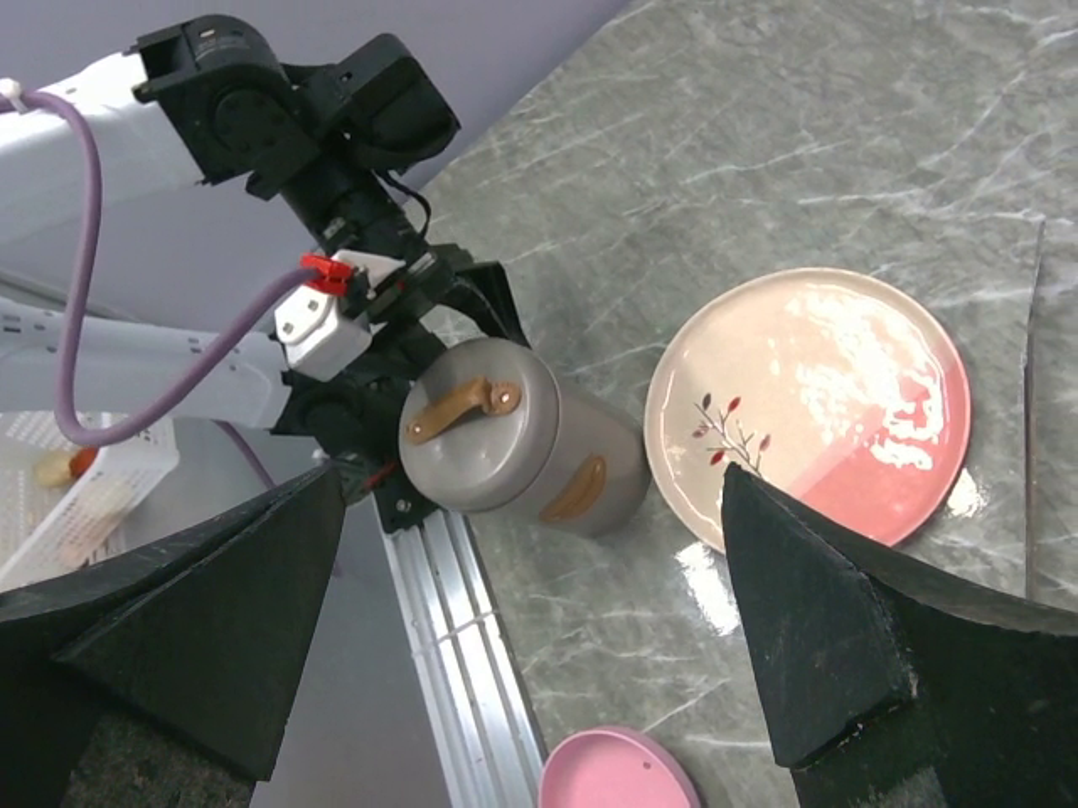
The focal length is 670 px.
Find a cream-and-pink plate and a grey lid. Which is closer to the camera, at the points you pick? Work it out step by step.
Cream-and-pink plate: at (817, 379), depth ≈ 44.7 cm
Grey lid: at (469, 470), depth ≈ 38.2 cm
Comparison: 38.2 < 44.7
Answer: grey lid
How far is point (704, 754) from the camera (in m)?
0.424
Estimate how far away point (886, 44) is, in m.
0.498
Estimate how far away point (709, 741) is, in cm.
42.5
